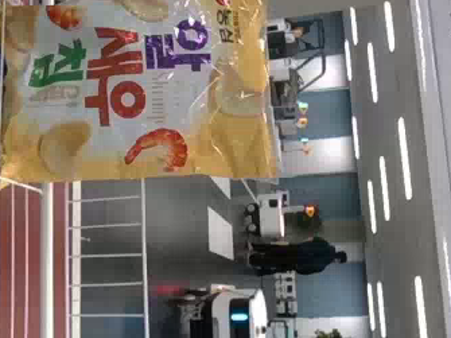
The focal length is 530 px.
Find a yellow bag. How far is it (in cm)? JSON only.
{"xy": [143, 77], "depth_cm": 41.7}
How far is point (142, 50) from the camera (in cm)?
41.8
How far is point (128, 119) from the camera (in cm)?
42.0
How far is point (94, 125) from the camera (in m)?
0.42
